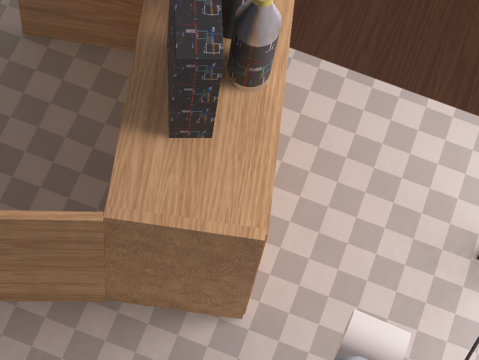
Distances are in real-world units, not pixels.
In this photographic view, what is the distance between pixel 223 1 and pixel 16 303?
59.8cm

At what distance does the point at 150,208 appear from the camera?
61.42 inches

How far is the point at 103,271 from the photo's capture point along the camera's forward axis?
1713mm

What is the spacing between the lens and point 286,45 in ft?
5.571

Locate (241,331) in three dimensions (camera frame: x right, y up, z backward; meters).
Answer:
(0.003, -0.245, -1.835)

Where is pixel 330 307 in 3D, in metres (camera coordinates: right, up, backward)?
(0.150, -0.210, -1.868)

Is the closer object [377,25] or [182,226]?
[182,226]

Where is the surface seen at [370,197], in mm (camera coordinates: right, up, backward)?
(226, -30, -1964)

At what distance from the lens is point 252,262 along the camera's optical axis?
162.7 centimetres

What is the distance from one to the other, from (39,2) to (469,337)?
919mm

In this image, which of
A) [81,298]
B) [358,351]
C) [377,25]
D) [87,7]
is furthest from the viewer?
[377,25]

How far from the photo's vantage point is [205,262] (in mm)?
1647

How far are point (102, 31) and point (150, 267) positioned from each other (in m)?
0.512

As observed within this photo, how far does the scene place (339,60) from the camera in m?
3.184

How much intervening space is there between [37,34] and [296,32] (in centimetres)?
129.5

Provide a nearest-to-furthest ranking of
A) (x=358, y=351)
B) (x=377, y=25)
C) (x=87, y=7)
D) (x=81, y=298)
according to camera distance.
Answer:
(x=358, y=351)
(x=81, y=298)
(x=87, y=7)
(x=377, y=25)

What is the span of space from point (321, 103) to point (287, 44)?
354mm

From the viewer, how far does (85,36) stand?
2.022 metres

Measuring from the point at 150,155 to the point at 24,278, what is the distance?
0.306 meters

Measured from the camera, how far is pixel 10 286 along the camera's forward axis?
5.770 ft

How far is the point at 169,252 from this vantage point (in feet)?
5.348

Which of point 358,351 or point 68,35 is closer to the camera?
point 358,351

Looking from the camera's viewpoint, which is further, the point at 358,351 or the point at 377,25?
the point at 377,25
